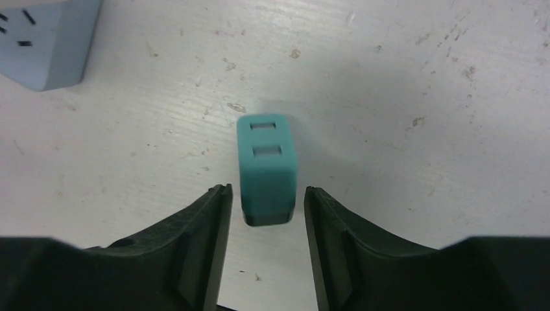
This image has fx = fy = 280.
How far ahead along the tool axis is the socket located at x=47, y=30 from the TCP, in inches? 2.3 inches
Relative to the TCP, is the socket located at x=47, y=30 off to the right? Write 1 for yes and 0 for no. 0
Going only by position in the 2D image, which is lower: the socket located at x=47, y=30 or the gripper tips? the gripper tips
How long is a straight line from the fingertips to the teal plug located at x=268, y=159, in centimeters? 2.9 centimeters
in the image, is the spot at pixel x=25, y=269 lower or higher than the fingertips lower
